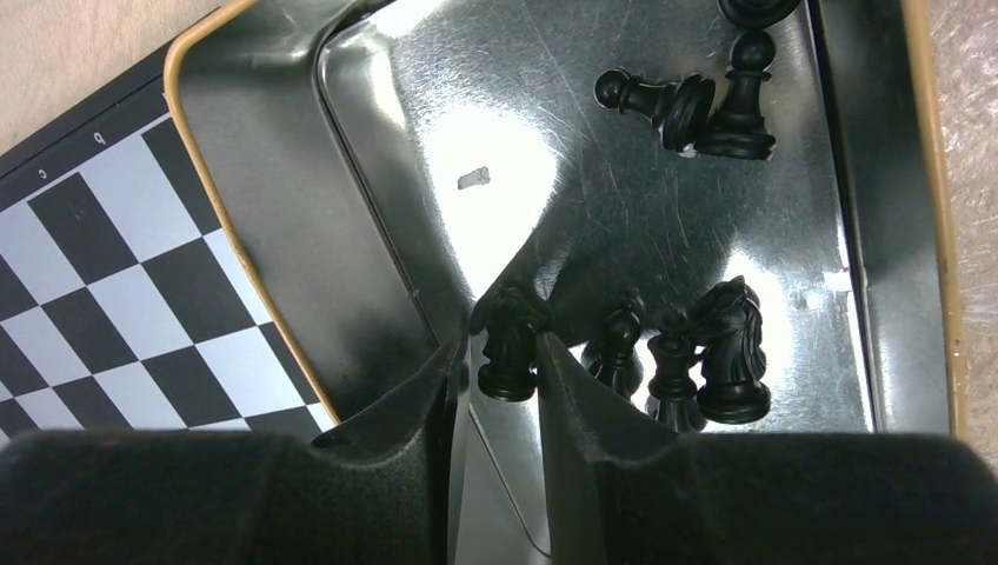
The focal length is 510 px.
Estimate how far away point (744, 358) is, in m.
0.124
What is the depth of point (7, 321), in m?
0.200
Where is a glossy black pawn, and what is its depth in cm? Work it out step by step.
Pixel: (673, 102)
Opposite edges: (598, 79), (705, 120)
Span in pixels = sqrt((705 - 598)^2 + (120 - 79)^2) = 115 px
Real span: about 2.5 cm
Depth = focal length * real span / span in pixels = 510 * 2.5 / 115 = 11.1 cm
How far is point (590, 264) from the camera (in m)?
0.135
